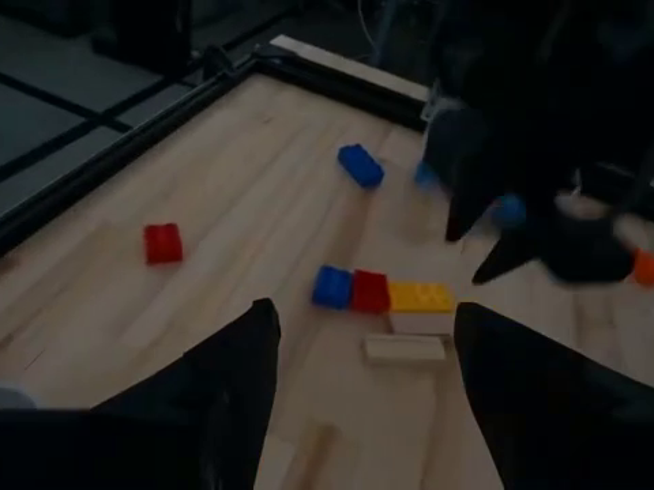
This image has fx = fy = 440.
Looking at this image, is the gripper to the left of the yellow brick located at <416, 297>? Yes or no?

yes

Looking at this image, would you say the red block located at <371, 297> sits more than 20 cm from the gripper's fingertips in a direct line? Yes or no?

yes

